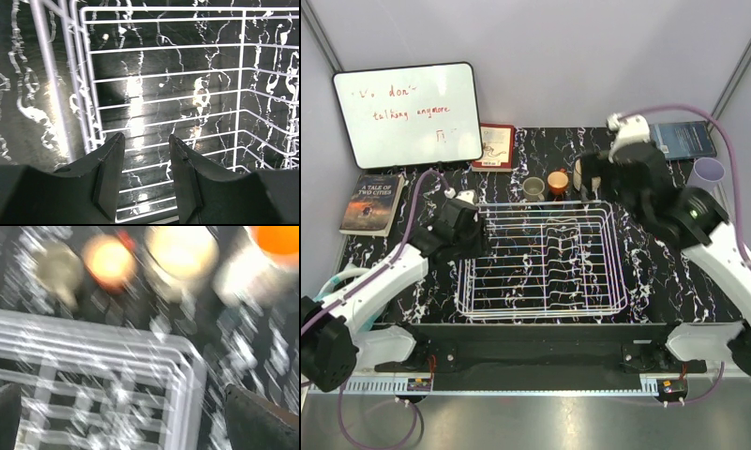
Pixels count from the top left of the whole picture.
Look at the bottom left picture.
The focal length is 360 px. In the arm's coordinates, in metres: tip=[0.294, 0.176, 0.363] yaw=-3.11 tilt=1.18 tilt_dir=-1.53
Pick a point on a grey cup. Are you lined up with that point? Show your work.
Grey cup: at (57, 268)
Spot straight below the gripper: (129, 440)
Gap right in the image ≈ -0.102 m
Gap up in the image ≈ 0.237 m
Image right, in the arm's axes = (cos(yaw), sin(yaw)) = (cos(-3.11), sin(-3.11)) = (-1.000, -0.032)
Image up, in the arm's axes = (-sin(yaw), cos(yaw)) = (0.032, -1.000)
Move = gap right · image right + gap up · image up = -0.102 · (-1.000, -0.032) + 0.237 · (0.032, -1.000) = (0.110, -0.234) m
New position = tip + move = (0.294, 0.176) + (0.110, -0.234) = (0.404, -0.058) m
Distance to move = √(0.110² + (-0.234)²) = 0.259 m
Lined up (within 0.02 m)? 0.259 ≥ 0.02, so no
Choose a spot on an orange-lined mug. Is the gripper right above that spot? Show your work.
Orange-lined mug: at (275, 234)
Spot straight below the gripper: (129, 440)
Gap right in the image ≈ 0.186 m
Gap up in the image ≈ 0.242 m
Image right, in the arm's axes = (cos(yaw), sin(yaw)) = (cos(-3.11), sin(-3.11)) = (-1.000, -0.032)
Image up, in the arm's axes = (-sin(yaw), cos(yaw)) = (0.032, -1.000)
Move = gap right · image right + gap up · image up = 0.186 · (-1.000, -0.032) + 0.242 · (0.032, -1.000) = (-0.178, -0.248) m
New position = tip + move = (0.294, 0.176) + (-0.178, -0.248) = (0.116, -0.072) m
Distance to move = √((-0.178)² + (-0.248)²) = 0.305 m
Lined up (within 0.02 m)? 0.305 ≥ 0.02, so no
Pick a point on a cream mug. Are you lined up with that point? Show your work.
Cream mug: at (179, 248)
Spot straight below the gripper: (129, 440)
Gap right in the image ≈ 0.071 m
Gap up in the image ≈ 0.247 m
Image right, in the arm's axes = (cos(yaw), sin(yaw)) = (cos(-3.11), sin(-3.11)) = (-1.000, -0.032)
Image up, in the arm's axes = (-sin(yaw), cos(yaw)) = (0.032, -1.000)
Move = gap right · image right + gap up · image up = 0.071 · (-1.000, -0.032) + 0.247 · (0.032, -1.000) = (-0.063, -0.249) m
New position = tip + move = (0.294, 0.176) + (-0.063, -0.249) = (0.231, -0.073) m
Distance to move = √((-0.063)² + (-0.249)²) = 0.257 m
Lined up (within 0.02 m)? 0.257 ≥ 0.02, so no
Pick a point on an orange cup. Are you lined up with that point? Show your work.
Orange cup: at (108, 260)
Spot straight below the gripper: (129, 440)
Gap right in the image ≈ -0.026 m
Gap up in the image ≈ 0.242 m
Image right, in the arm's axes = (cos(yaw), sin(yaw)) = (cos(-3.11), sin(-3.11)) = (-1.000, -0.032)
Image up, in the arm's axes = (-sin(yaw), cos(yaw)) = (0.032, -1.000)
Move = gap right · image right + gap up · image up = -0.026 · (-1.000, -0.032) + 0.242 · (0.032, -1.000) = (0.034, -0.241) m
New position = tip + move = (0.294, 0.176) + (0.034, -0.241) = (0.328, -0.065) m
Distance to move = √(0.034² + (-0.241)²) = 0.243 m
Lined up (within 0.02 m)? 0.243 ≥ 0.02, so no
